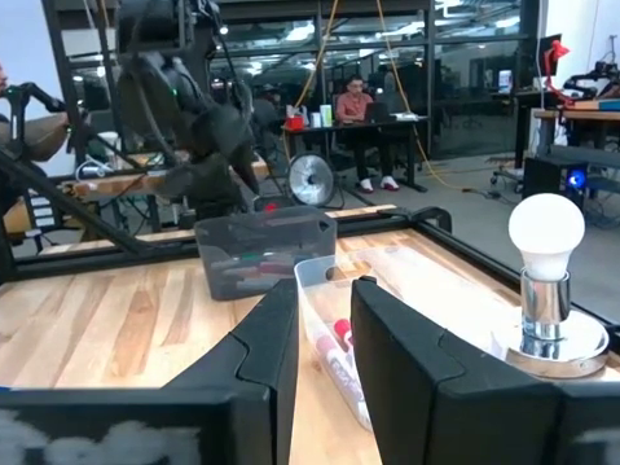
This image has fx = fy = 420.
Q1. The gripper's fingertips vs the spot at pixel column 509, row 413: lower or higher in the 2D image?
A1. Higher

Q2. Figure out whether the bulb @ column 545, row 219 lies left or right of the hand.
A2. Right

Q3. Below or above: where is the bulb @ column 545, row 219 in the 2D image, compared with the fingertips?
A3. Above

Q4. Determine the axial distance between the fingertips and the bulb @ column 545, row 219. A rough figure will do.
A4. 24 cm

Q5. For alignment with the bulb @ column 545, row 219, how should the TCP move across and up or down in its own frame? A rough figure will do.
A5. Right 21 cm / down 6 cm

